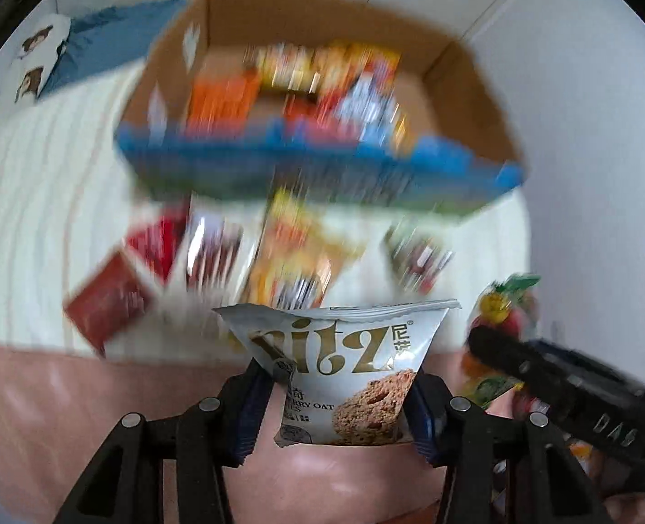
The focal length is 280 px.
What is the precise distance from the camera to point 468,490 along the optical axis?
0.04 metres

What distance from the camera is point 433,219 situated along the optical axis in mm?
292

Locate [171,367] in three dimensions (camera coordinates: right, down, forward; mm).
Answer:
(-131, 88, 205)

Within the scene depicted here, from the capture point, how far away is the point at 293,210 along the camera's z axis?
23.9 cm

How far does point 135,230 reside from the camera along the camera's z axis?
21.4 cm

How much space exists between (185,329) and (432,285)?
23.7 centimetres

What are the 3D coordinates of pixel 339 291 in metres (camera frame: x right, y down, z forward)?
(0.015, 0.026, 0.243)

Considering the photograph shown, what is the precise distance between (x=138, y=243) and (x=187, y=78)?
21.1 cm

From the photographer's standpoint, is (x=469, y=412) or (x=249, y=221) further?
(x=249, y=221)

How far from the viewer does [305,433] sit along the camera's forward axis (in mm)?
90

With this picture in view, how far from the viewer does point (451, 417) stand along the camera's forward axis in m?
0.07

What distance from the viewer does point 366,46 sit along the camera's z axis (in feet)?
1.01

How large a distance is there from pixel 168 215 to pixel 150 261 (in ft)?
0.14

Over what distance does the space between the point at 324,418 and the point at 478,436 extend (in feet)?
0.17

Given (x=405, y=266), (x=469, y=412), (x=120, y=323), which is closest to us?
(x=469, y=412)

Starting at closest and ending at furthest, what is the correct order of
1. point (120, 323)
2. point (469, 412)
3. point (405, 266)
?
1. point (469, 412)
2. point (120, 323)
3. point (405, 266)

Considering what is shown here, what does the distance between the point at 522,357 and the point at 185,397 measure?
0.804 ft

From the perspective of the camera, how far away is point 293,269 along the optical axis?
22.8cm

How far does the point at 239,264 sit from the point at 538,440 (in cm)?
22.5

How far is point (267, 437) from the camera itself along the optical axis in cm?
21.1

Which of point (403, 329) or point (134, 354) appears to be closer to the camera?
point (403, 329)

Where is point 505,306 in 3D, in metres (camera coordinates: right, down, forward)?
(0.122, 0.028, 0.158)
